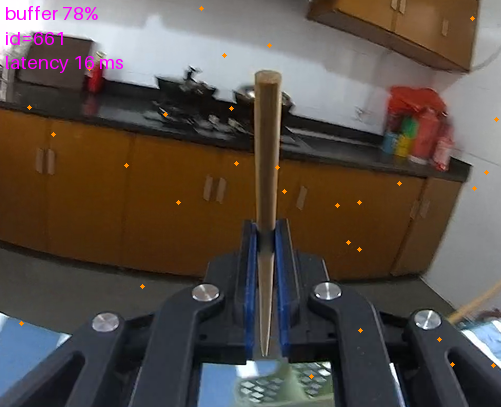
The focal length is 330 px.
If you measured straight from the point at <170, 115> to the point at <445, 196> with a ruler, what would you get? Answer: ~5.5 feet
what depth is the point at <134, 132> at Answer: ~4.1 feet
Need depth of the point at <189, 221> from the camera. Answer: ~4.8 feet
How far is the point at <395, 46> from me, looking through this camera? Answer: ~5.9 feet
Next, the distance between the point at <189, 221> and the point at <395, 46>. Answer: ~5.5 feet
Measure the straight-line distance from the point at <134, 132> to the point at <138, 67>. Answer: ~2.1 feet
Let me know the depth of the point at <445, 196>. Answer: ~5.9 feet
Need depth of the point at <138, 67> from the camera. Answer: ~5.4 feet
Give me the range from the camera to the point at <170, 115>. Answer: ~4.8 feet
